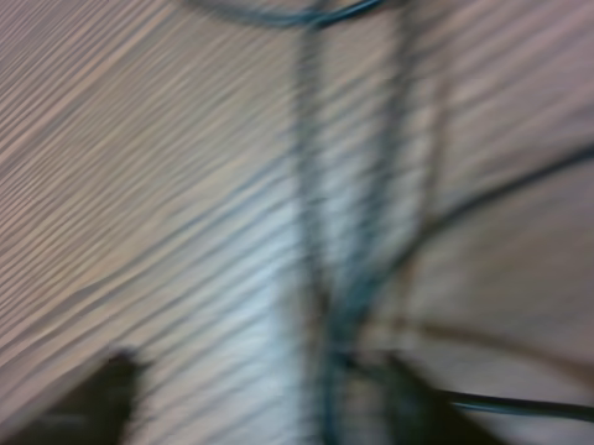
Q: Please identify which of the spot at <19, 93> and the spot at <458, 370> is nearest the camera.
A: the spot at <458, 370>
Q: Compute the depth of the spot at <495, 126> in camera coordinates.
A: around 156 millimeters
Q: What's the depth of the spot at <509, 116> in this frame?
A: around 155 millimeters
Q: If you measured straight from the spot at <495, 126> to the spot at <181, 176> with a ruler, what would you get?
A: around 132 millimeters
